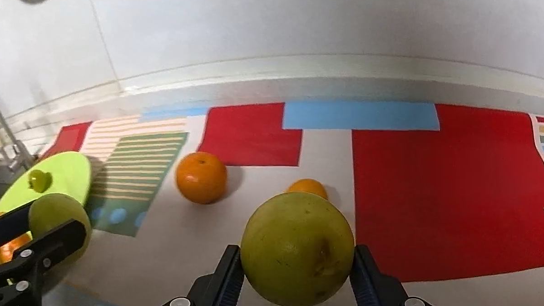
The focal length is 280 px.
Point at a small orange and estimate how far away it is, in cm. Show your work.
Position in the image: (200, 171)
Opposite edges: (201, 151), (201, 203)
Apparent size = 203 - 151 = 52 px
Actual size ≈ 4.0 cm
Distance = focal length × actual size / apparent size = 280 × 4.0 / 52 = 21.5 cm
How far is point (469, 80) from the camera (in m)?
0.251
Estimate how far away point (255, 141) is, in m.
0.264
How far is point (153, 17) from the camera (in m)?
0.248
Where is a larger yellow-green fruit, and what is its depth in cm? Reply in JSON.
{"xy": [296, 247], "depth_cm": 9.2}
